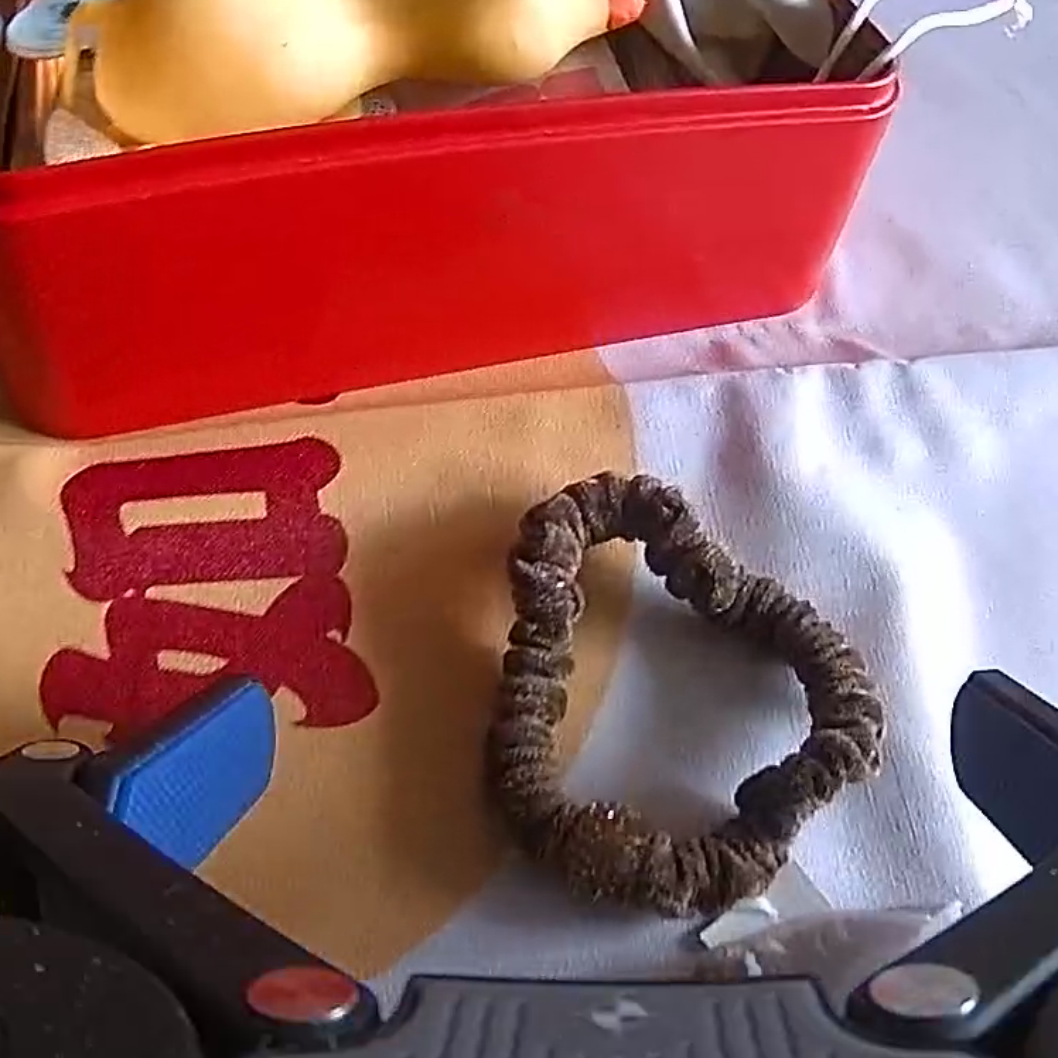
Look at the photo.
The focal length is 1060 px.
If a person looks straight into the lens, is the yellow gourd-shaped toy at (x=252, y=38) on their left side relative to the brown scrunchie at (x=606, y=849)? -> no
If the yellow gourd-shaped toy at (x=252, y=38) were dragged vertically to the bottom of the photo, would the bottom-left quarter contain it? -> yes
